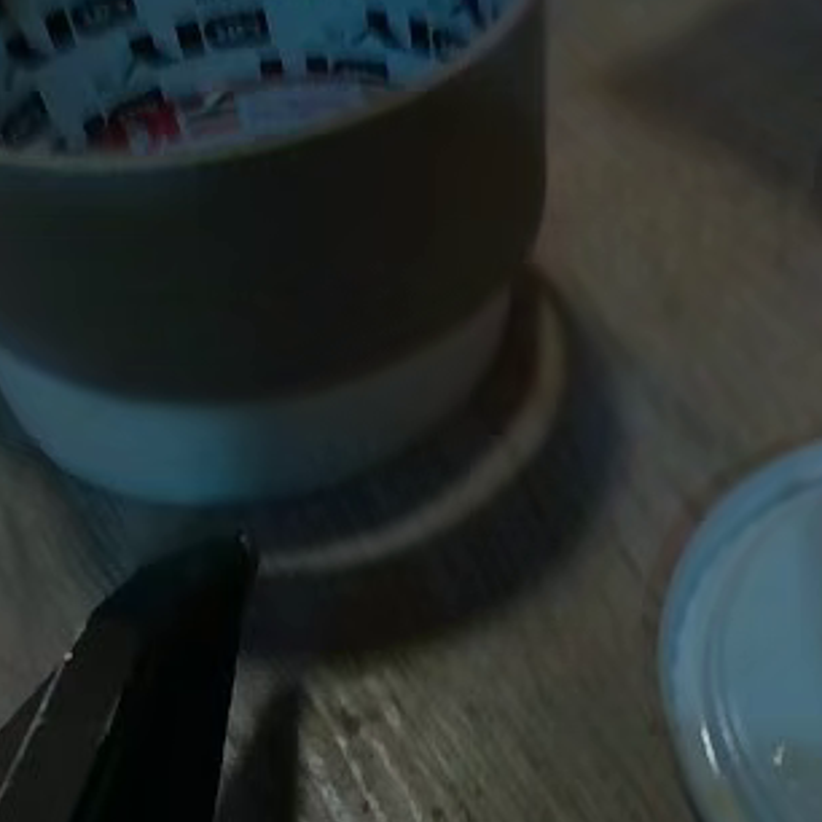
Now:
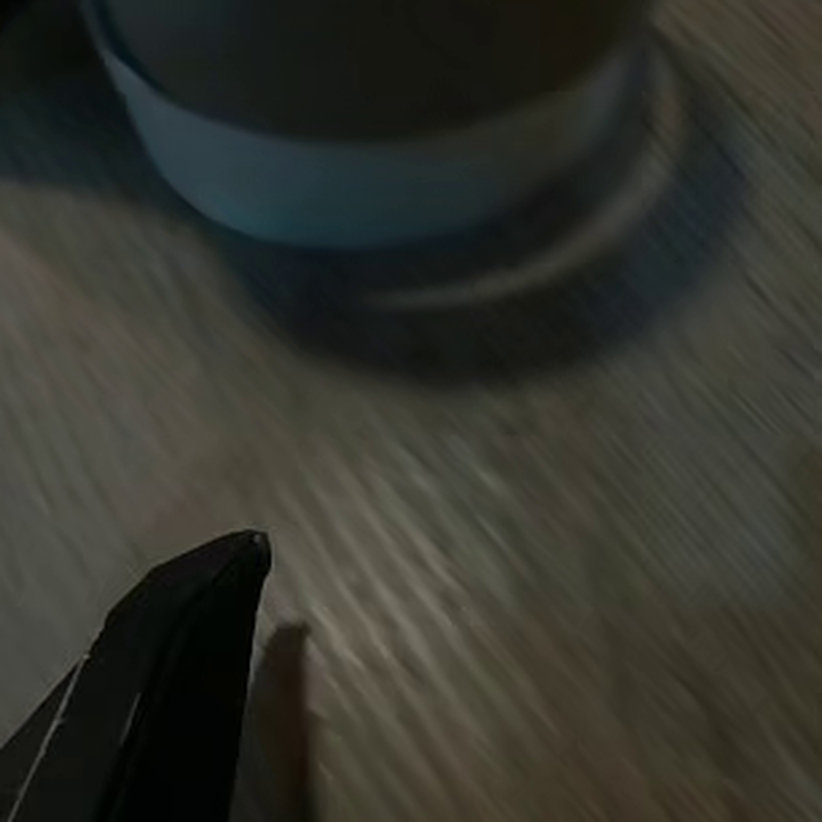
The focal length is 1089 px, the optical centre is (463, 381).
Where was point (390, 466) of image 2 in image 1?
hidden
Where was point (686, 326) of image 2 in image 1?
[550, 602]
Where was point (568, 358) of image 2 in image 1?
[420, 636]
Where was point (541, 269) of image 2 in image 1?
[402, 533]
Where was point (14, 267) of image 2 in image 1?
out of view
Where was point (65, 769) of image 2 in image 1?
on the gripper
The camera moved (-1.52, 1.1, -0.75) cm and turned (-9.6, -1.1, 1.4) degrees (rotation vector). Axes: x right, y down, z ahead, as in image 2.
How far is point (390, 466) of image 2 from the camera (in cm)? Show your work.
In image 1: hidden, so can't triangulate
Depth by eye: about 13.0 cm
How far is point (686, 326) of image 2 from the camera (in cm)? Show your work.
In image 1: (550, 602)
Lens distortion: small
Corrected for the turn = (550, 602) rotated by (9.6, 1.1, -1.4) degrees = (572, 414)
Shift in x = 572 - 686 = -114 px
Pixels from centre = 572 - 463 = 109 px
Depth = (focal length * move right - pixels from centre * move ahead) / shift = (1089 * (-1.52) - 109 * (-0.75)) / (-114) = (-1655.28 - (-81.75)) / (-114) = -1573.53 / (-114) = 13.8 cm
